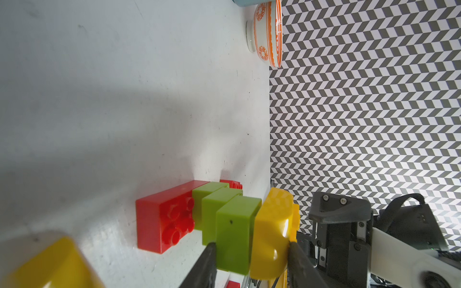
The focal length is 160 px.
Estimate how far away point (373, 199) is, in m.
0.594
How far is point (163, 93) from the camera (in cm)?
12.5
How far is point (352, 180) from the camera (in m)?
0.604
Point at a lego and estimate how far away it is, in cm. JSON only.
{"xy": [164, 210], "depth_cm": 10.3}
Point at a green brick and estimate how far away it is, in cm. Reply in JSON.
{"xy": [236, 215], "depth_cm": 8.6}
